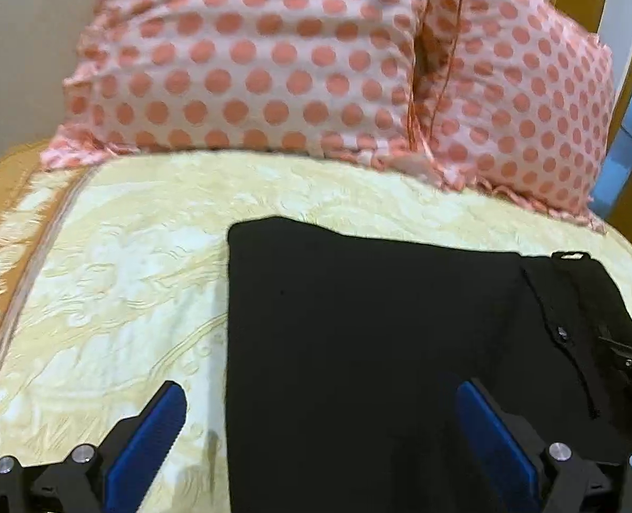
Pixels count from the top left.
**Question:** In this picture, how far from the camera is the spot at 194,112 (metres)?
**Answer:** 0.33 metres

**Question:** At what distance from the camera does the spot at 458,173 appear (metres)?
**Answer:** 0.41 metres

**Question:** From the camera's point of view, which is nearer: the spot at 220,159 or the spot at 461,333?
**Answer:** the spot at 461,333

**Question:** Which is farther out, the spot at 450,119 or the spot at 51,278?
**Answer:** the spot at 450,119

